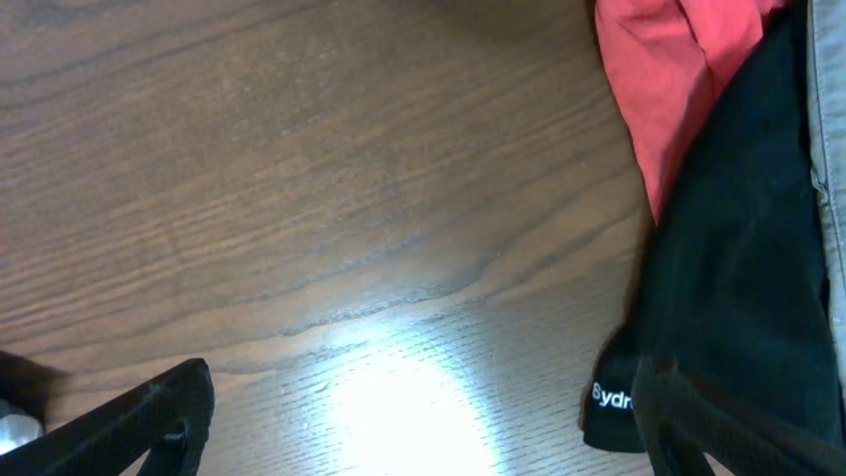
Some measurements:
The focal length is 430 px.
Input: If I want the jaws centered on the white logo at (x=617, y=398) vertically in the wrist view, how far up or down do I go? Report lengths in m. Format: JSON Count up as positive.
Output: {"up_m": -0.120}
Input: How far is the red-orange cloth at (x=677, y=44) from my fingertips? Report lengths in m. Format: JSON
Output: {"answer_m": 0.229}
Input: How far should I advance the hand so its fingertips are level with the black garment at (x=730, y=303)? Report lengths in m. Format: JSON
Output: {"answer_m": 0.126}
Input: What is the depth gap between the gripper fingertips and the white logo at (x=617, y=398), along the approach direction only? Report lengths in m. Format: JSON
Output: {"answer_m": 0.117}
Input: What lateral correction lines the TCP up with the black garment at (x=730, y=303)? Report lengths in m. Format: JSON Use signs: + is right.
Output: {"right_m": 0.170}
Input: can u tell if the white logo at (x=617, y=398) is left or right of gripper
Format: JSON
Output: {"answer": "right"}
